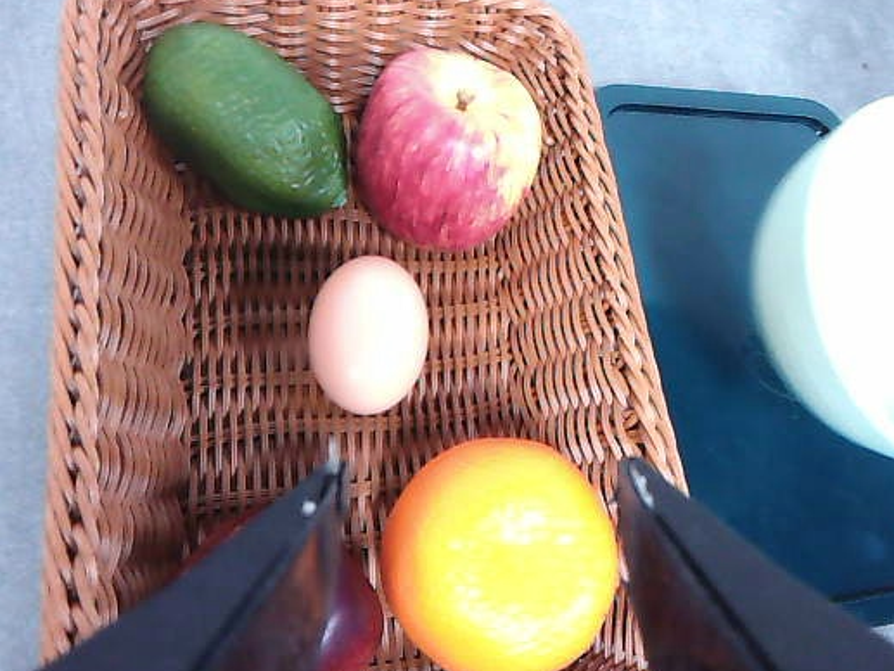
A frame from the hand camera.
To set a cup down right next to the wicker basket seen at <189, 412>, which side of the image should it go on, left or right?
left
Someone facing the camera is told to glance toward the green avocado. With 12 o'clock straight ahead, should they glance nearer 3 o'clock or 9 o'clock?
3 o'clock
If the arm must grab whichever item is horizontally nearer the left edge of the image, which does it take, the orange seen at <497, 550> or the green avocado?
the green avocado
